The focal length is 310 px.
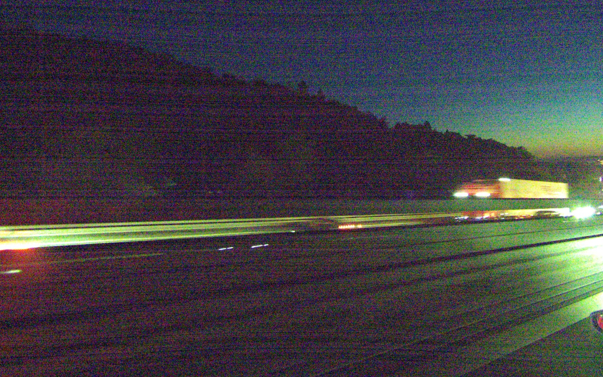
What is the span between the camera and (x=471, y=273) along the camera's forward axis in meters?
4.00

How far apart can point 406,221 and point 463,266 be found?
0.99 metres

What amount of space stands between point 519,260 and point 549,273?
64.8 inches

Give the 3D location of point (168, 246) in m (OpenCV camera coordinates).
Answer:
(-0.92, 0.38, 2.16)

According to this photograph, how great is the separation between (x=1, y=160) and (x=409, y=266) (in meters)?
74.5

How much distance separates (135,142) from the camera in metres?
40.9

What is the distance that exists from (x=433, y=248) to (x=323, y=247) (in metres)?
1.56

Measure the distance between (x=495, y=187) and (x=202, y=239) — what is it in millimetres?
29105

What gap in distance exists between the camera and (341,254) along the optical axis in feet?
9.65

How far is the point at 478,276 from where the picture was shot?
4.01m

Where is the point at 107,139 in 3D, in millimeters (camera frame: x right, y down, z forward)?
(-22241, -5351, 36193)

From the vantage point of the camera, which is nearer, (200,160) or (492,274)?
(492,274)

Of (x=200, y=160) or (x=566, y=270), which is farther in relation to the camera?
(x=200, y=160)

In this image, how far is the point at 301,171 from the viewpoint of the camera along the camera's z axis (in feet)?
188

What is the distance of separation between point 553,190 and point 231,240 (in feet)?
131

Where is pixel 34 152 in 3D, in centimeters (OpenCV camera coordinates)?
(-5356, -682, 6359)

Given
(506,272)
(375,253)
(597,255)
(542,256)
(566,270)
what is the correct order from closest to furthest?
1. (375,253)
2. (506,272)
3. (542,256)
4. (566,270)
5. (597,255)

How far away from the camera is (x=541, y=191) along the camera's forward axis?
3052 centimetres

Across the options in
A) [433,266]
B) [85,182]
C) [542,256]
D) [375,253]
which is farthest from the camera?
[85,182]

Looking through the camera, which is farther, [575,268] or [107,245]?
[575,268]

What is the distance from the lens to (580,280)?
217 inches

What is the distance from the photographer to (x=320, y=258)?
2826mm

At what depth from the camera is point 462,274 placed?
390cm
